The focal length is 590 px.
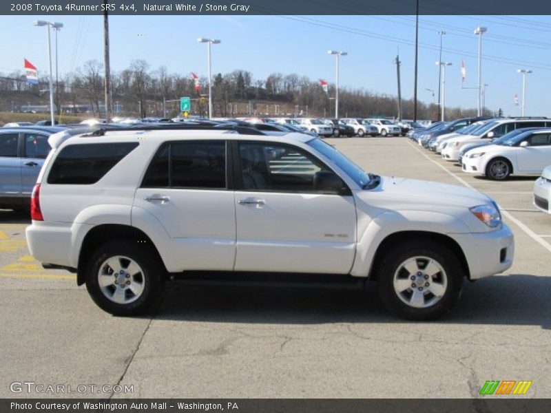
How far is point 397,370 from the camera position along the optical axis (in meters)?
4.44

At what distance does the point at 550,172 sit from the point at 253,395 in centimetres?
784

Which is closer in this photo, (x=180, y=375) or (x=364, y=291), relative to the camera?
(x=180, y=375)

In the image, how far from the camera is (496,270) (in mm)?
5477

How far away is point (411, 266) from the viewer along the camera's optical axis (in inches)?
213

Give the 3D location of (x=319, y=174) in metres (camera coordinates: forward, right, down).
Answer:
(5.41, 0.40, -0.29)

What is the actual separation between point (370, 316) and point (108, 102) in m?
26.4

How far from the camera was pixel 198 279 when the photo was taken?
5.70 metres

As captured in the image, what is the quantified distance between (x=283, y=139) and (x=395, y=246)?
4.78 feet

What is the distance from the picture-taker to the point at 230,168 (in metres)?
5.61

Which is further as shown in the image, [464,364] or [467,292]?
[467,292]

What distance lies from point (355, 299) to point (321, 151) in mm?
1655

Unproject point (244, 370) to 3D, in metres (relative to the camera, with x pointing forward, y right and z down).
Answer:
(4.48, -0.24, 1.24)

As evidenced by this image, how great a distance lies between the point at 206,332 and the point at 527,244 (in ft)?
18.7

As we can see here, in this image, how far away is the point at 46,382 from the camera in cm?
430

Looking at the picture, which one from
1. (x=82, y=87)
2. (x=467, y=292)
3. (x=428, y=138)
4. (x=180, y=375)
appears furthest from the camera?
(x=82, y=87)

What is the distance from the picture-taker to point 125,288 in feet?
18.8

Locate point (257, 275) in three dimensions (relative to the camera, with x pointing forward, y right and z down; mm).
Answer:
(5625, -173, 656)

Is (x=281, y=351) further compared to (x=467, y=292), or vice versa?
(x=467, y=292)

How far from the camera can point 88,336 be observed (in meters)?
5.25

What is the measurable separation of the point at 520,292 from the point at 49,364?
4.75 meters

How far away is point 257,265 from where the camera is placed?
5520 millimetres

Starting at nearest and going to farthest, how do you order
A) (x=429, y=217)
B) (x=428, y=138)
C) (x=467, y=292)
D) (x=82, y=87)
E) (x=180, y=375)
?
1. (x=180, y=375)
2. (x=429, y=217)
3. (x=467, y=292)
4. (x=428, y=138)
5. (x=82, y=87)
